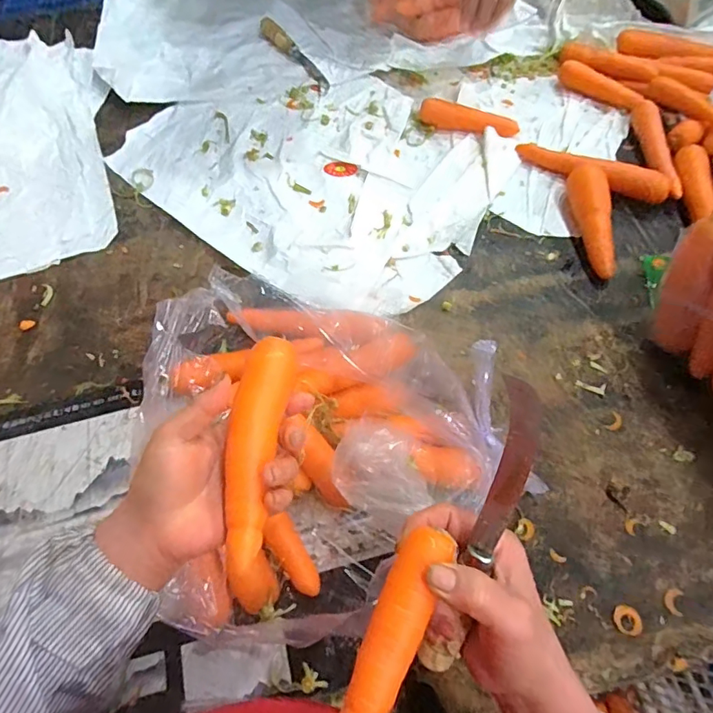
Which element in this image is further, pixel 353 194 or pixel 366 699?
pixel 353 194

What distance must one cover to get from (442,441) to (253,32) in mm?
784

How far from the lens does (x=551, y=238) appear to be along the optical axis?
25.66 inches

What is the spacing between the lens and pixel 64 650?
11.92 inches

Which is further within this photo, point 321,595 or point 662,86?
point 662,86

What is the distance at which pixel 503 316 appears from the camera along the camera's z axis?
1.966 feet

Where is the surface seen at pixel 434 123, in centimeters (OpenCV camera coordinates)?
(11.5, -34.2, 73.6)

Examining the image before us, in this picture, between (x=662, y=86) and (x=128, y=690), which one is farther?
(x=662, y=86)

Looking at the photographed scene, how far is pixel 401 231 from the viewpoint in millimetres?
654

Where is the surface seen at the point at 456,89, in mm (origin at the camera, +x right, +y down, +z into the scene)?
(157, -419, 786)

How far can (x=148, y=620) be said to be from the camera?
0.328 meters

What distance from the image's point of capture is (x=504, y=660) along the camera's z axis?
0.884 ft

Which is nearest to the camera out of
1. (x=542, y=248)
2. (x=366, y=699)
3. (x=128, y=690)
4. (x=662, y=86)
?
(x=366, y=699)

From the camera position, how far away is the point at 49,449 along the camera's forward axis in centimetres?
54.1

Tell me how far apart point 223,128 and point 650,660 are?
834 mm

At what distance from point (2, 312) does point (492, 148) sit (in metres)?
0.689

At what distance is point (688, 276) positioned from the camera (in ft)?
1.661

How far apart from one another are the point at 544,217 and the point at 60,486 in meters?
0.659

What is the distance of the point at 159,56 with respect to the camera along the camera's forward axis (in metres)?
0.851

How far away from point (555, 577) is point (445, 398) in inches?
7.84

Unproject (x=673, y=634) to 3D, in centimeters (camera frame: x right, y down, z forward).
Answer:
(28.3, 24.8, 44.7)

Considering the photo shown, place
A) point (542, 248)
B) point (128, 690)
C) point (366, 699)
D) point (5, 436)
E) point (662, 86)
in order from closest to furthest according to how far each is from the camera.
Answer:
point (366, 699), point (128, 690), point (5, 436), point (542, 248), point (662, 86)

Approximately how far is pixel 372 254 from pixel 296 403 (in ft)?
1.001
